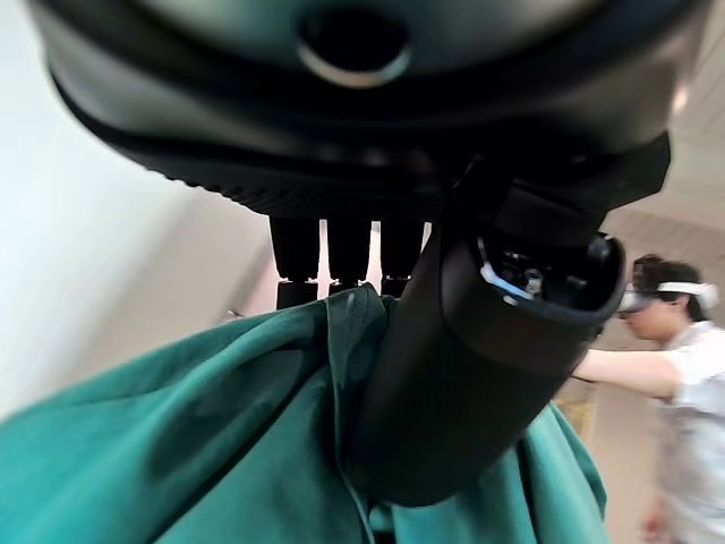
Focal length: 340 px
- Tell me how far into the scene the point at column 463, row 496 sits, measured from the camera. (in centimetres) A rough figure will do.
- Approx. 9 centimetres
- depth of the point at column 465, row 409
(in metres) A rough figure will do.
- Approx. 0.06 metres
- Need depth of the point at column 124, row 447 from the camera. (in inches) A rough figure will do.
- Approx. 3 inches
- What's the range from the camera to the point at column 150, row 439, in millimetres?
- Approx. 81 millimetres
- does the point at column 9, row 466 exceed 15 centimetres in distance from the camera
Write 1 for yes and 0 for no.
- 0
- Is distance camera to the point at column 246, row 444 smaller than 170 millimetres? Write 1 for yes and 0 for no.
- 1
